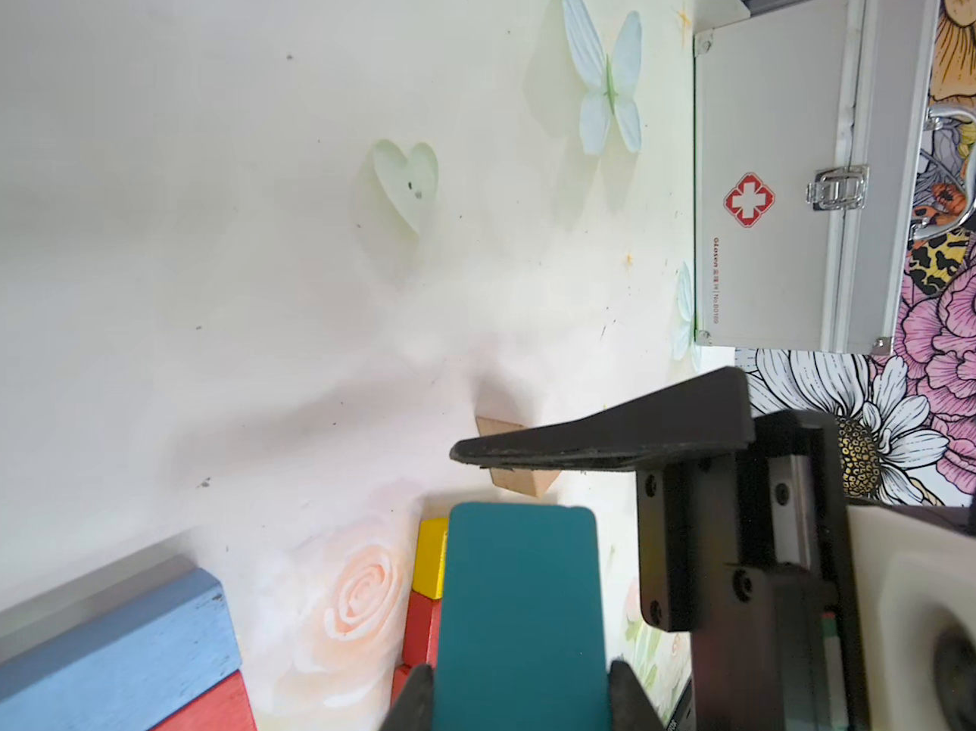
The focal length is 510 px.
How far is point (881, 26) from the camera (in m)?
0.36
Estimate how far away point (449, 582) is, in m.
0.10
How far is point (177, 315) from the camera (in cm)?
14.5
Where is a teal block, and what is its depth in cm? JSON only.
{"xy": [522, 707], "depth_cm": 9.1}
